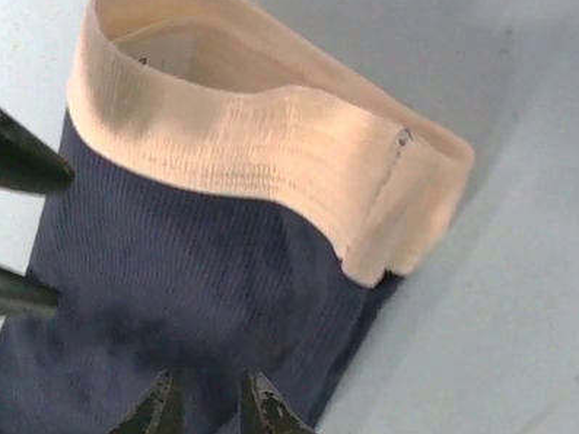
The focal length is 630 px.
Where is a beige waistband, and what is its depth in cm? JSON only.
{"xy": [215, 104], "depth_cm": 16.9}
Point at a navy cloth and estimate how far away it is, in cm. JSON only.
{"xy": [210, 293], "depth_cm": 21.5}
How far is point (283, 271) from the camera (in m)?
0.198
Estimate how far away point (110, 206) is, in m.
0.224
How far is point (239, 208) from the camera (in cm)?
19.9
